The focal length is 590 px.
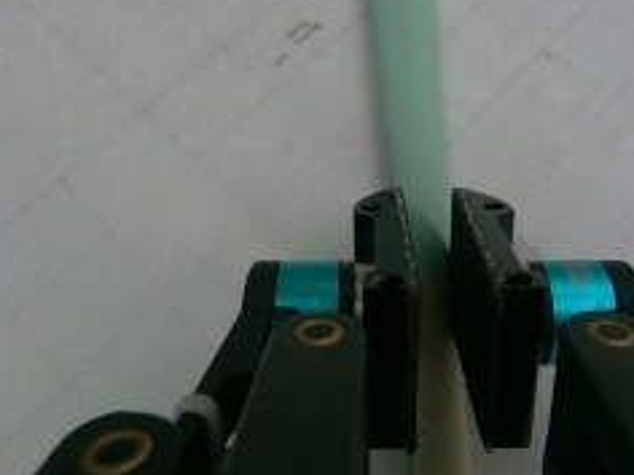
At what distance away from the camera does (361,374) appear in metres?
0.061

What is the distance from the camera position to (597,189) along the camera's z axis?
109 mm

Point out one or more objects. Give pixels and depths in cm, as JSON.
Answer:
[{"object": "spatula", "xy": [406, 60], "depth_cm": 12.8}]

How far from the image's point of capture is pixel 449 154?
0.386 feet

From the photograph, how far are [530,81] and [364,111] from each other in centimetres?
3.6

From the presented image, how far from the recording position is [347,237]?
0.114 metres

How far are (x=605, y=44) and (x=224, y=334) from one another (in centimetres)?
10.1

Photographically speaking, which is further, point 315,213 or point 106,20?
point 106,20

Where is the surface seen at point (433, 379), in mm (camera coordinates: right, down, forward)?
(18, 21, 87)

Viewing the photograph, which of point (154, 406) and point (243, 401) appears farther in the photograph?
point (154, 406)

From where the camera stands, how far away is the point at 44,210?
13.0 cm

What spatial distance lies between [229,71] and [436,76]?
0.048 metres

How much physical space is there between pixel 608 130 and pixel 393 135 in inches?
1.73

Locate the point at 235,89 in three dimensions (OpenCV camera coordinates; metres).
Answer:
(-0.018, -0.034, 0.134)

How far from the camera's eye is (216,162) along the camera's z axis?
5.00 inches

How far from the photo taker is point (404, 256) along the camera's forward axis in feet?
0.258

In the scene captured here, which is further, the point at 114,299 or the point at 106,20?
the point at 106,20

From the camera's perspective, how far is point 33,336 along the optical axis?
0.119 meters
